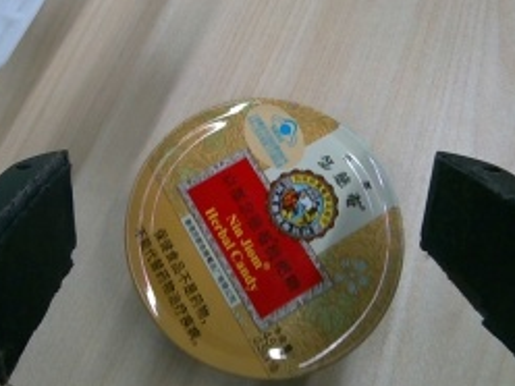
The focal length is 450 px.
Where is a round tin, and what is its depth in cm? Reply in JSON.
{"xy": [262, 241], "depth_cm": 11.3}
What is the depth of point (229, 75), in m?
0.152
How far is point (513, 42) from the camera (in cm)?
15.5
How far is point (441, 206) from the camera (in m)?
0.091
